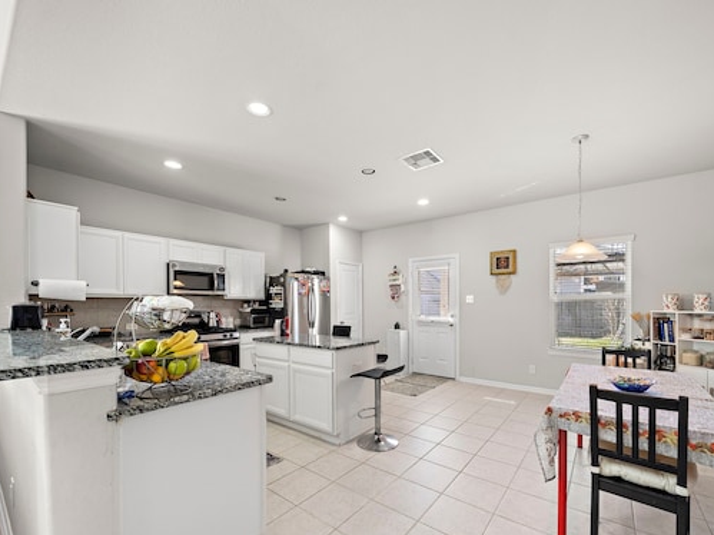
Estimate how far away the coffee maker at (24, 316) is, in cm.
234.4
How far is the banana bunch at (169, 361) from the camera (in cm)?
142.1
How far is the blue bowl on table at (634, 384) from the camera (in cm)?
208.4
